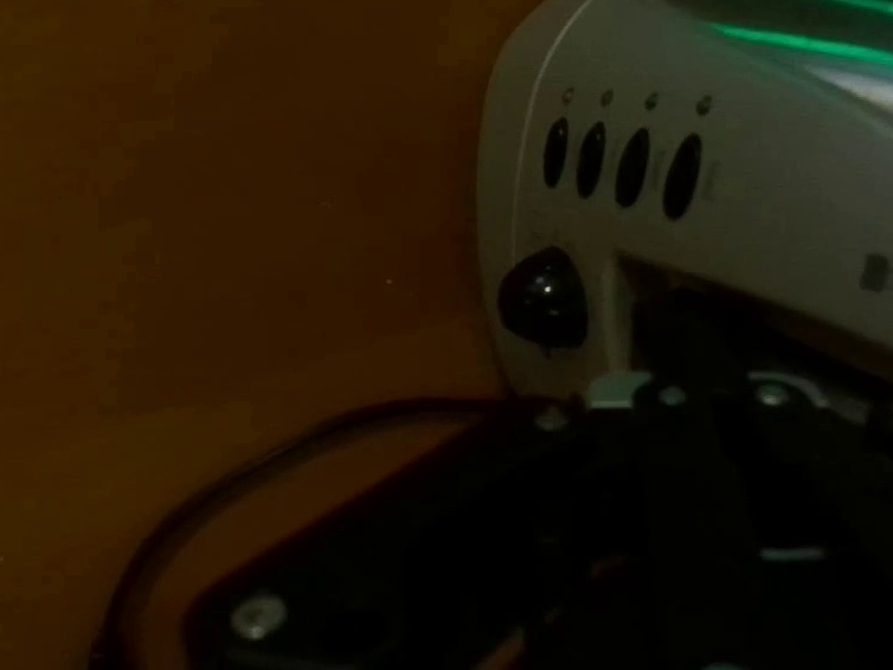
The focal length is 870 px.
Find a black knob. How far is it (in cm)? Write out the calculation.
Pixel: (544, 310)
Opposite edges: (542, 251), (542, 346)
Size in the image = 346 - 251 = 95 px
Real size ~ 2.3 cm
Depth = focal length * real size / size in the image = 870 * 2.3 / 95 = 21.1 cm
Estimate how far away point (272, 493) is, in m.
0.267
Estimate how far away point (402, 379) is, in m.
0.278
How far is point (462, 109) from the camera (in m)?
0.264
